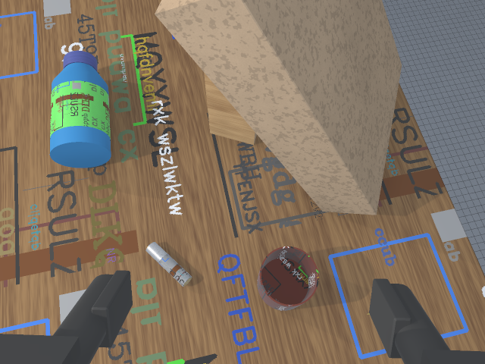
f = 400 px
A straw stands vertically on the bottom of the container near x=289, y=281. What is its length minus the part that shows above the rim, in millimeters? 34
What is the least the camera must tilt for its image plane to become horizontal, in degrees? 22
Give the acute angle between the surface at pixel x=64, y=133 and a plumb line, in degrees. 78
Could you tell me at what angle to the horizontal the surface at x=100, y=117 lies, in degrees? 59
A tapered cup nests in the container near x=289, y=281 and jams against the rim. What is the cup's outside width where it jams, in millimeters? 41
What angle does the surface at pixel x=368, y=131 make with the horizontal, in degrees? 58
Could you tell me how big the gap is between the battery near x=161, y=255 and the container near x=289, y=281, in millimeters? 54
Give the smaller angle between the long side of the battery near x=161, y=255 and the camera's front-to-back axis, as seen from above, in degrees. 52
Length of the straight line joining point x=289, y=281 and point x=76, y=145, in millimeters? 207
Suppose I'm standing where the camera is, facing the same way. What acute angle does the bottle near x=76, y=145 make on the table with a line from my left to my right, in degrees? 81
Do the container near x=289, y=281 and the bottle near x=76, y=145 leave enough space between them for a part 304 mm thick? no
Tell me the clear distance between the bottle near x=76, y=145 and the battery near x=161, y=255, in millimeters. 86
